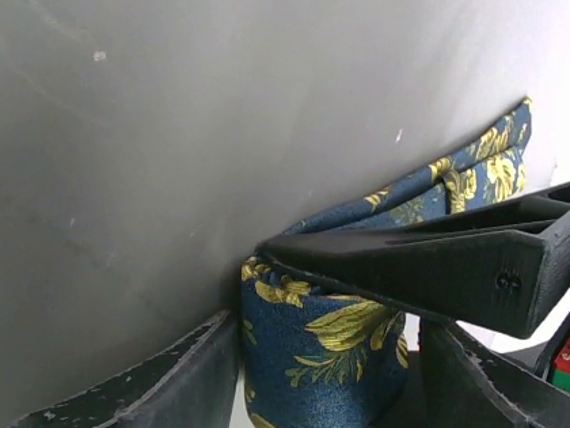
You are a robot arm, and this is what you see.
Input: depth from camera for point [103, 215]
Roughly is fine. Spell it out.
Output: one hundred eight millimetres
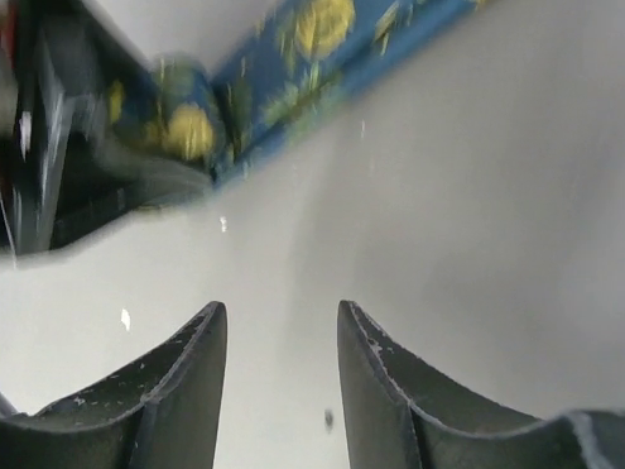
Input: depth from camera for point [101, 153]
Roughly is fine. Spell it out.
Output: one hundred fifty-three millimetres
